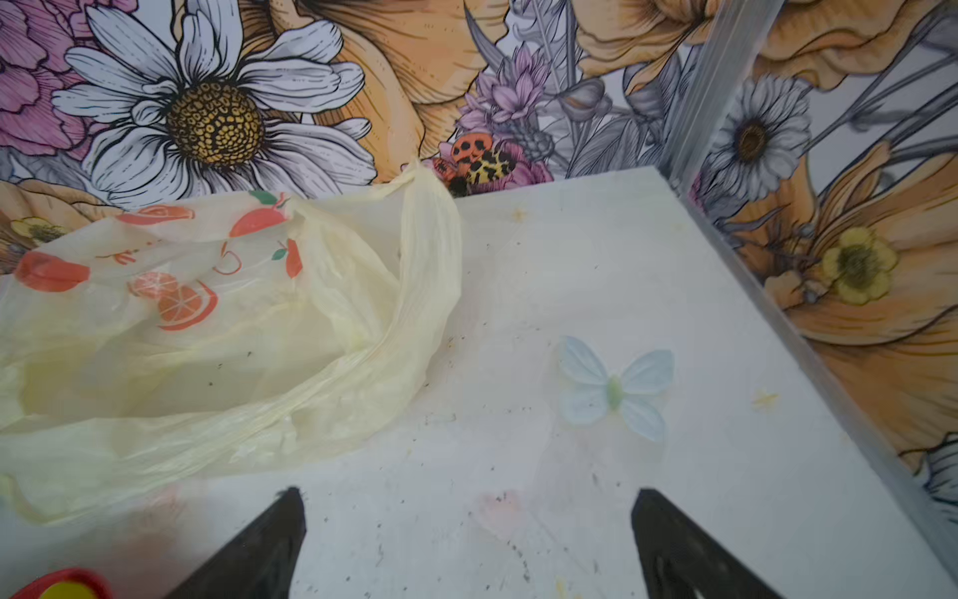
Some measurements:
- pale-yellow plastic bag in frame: yes
